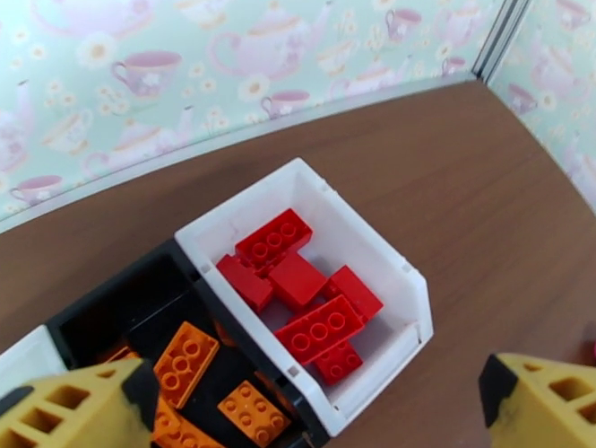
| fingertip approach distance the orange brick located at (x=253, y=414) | 8.7 centimeters |
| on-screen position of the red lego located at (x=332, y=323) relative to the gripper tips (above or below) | Above |
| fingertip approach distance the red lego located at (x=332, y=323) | 14.7 centimeters |
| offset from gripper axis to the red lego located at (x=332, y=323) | Right: 1.7 centimeters, then down: 12.1 centimeters |
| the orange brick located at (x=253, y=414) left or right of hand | Left |
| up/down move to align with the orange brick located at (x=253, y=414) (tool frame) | Down: 16.0 centimeters |
